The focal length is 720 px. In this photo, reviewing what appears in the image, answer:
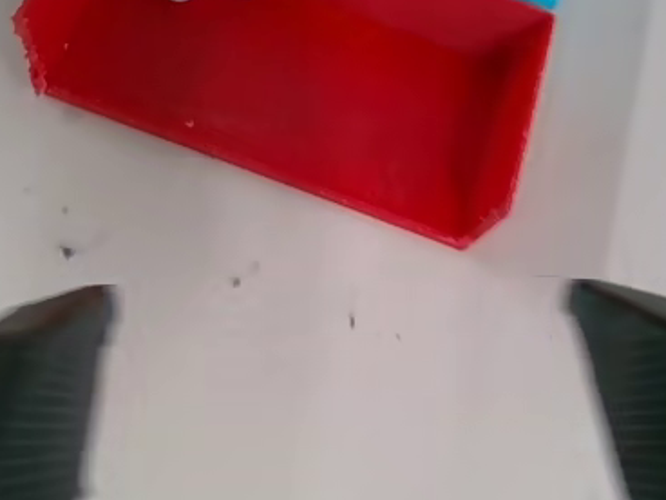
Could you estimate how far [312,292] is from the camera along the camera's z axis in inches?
11.55

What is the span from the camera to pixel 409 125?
0.312 m

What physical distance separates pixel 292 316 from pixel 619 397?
206mm

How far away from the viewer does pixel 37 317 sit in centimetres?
8.6

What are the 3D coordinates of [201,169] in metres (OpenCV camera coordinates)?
(-0.055, -0.034, 0.299)

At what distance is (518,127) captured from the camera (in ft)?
0.973

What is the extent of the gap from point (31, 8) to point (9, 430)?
0.232 meters

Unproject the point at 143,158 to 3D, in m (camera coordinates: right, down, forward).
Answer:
(-0.079, -0.038, 0.295)

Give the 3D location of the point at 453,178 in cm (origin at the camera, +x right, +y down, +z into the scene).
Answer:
(5.2, -3.1, 30.8)

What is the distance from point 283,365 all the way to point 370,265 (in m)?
0.055

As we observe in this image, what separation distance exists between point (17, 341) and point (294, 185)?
0.227 metres

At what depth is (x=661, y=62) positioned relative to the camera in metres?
0.358

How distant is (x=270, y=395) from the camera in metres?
0.280

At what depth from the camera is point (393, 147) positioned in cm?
30.8

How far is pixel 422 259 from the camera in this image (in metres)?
0.302

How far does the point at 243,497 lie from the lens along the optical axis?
0.268 meters
